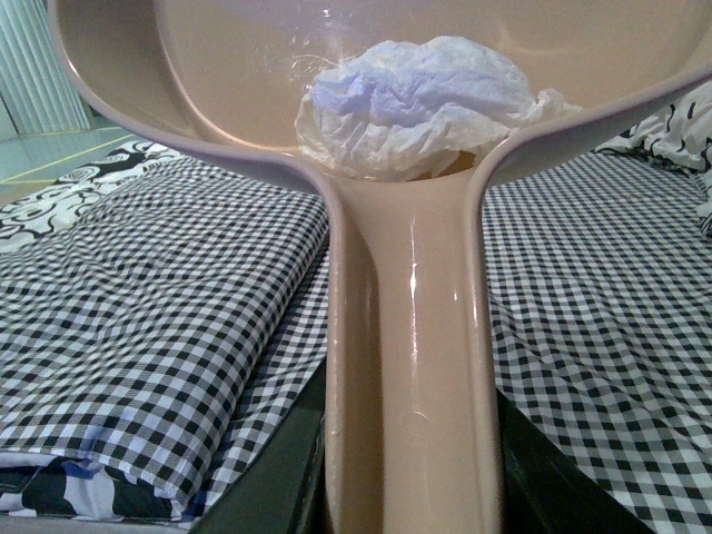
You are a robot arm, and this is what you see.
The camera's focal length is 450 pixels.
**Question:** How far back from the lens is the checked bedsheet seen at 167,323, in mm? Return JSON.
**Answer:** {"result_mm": 484}

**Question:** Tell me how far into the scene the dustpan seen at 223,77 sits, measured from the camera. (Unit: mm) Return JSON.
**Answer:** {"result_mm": 183}

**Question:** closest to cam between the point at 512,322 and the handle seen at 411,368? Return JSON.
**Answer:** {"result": "handle seen at 411,368"}

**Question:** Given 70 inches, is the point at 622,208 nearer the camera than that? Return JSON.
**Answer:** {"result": true}

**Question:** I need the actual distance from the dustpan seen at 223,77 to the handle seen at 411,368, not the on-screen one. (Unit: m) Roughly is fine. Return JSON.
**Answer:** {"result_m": 0.15}

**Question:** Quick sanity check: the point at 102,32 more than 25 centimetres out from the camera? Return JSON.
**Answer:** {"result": false}

